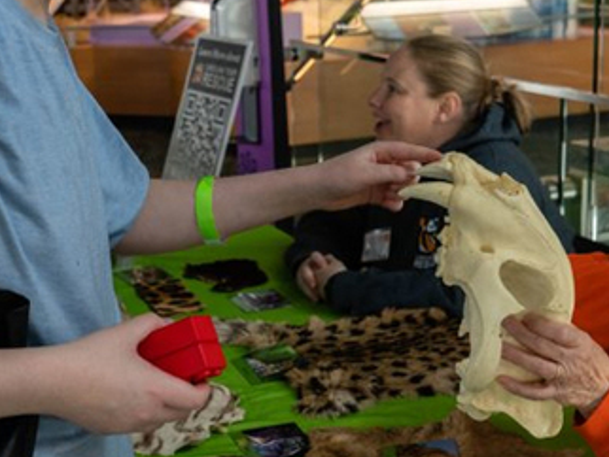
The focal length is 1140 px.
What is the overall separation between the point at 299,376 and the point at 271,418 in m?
0.16

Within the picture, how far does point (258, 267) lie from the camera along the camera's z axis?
11.0 ft

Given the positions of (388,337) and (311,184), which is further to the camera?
(388,337)

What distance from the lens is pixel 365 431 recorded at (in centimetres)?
205

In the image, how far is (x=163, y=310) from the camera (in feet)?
9.49

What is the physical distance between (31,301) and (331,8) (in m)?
7.34

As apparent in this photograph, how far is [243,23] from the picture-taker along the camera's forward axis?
4729 millimetres

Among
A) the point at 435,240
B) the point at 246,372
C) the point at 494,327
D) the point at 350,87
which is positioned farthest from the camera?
the point at 350,87

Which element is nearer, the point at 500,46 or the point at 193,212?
the point at 193,212

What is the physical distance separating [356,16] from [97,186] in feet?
17.8

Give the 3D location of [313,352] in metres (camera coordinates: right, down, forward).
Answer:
(0.02, 0.28, 2.56)

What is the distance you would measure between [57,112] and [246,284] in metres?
2.18

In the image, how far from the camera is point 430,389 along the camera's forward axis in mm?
2317

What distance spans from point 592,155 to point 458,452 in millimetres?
2622

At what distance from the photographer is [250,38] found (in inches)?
181

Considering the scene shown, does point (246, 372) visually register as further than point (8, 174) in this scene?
Yes

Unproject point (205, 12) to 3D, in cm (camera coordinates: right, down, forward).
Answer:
(-86, -187, 983)

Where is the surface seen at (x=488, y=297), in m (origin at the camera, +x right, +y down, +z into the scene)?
(0.23, 0.09, 1.43)

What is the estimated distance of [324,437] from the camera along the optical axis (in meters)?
2.02

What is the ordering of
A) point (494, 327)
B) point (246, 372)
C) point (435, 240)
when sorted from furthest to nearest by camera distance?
point (435, 240)
point (246, 372)
point (494, 327)

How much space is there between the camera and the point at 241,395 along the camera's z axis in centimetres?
233

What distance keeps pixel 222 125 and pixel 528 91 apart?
114 cm

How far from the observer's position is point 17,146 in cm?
100
